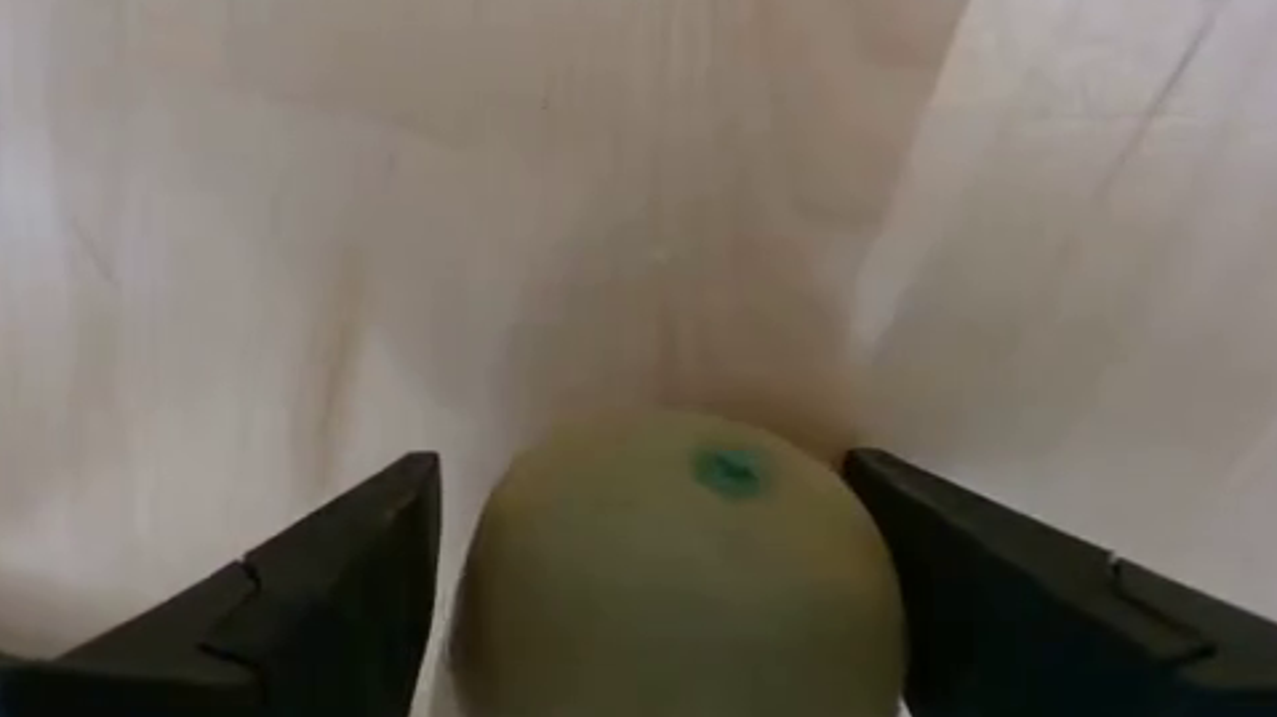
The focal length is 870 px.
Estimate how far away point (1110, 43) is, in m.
0.084
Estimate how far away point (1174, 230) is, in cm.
9.0
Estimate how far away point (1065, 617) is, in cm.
6.6
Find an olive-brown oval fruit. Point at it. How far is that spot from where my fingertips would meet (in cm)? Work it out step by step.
Where the fingertips would meet: pixel (639, 486), depth ≈ 10.9 cm
Olive-brown oval fruit: pixel (673, 614), depth ≈ 7.9 cm
Forward = object depth - fingertip depth = 7.9 - 10.9 = -3.0 cm
Right of the fingertips ≈ 0.0 cm
Down from the fingertips ≈ 0.7 cm
Distance = sqrt(forward^2 + right^2 + down^2) = sqrt((-3.0)^2 + 0.0^2 + 0.7^2) = 3.1 cm
